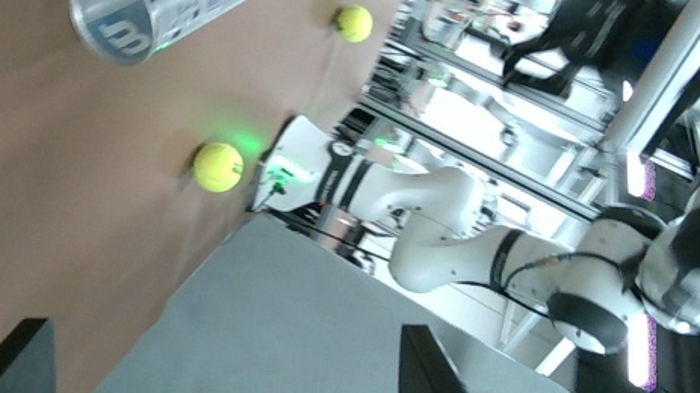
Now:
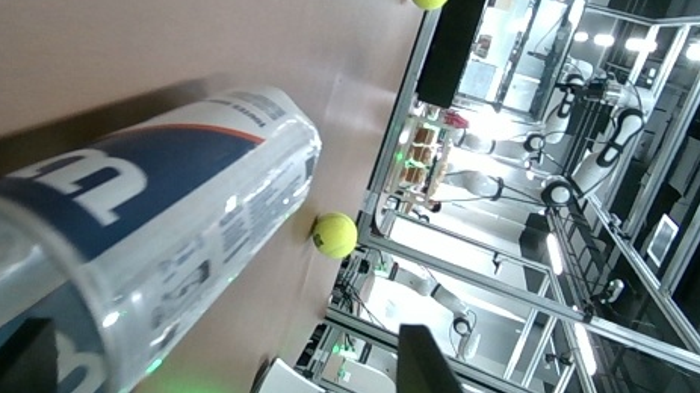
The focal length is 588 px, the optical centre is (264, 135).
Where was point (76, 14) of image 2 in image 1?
out of view
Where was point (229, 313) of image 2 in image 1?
[251, 63]
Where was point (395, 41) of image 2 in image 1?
out of view
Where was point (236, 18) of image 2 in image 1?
out of view
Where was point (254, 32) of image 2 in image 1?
out of view
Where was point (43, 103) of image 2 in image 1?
out of view
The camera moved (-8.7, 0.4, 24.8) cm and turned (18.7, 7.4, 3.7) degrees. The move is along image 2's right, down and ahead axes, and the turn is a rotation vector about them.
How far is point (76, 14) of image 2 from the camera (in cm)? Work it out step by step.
In image 1: out of view, so can't triangulate
Depth ≈ 19.8 cm
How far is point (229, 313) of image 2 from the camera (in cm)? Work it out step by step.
In image 1: (251, 63)
Lens distortion: small
With the camera's turn undone = (251, 63) rotated by (-18.7, -7.4, -3.7) degrees = (175, 261)
Shift in x = 175 - 229 = -54 px
Pixels from centre = 175 - 264 = -89 px
Depth = (focal length * move right - pixels from centre * move ahead) / shift = (588 * (-8.7) - (-89) * 24.8) / (-54) = (-5115.6 - (-2207.2)) / (-54) = -2908.4 / (-54) = 53.9 cm
